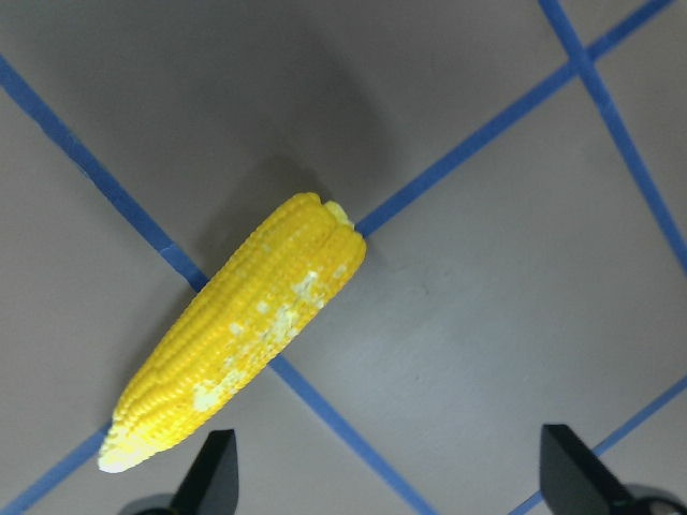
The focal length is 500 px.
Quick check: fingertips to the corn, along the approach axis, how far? 7.5 centimetres.
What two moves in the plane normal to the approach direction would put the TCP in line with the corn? 6.2 centimetres left, then 0.7 centimetres up.
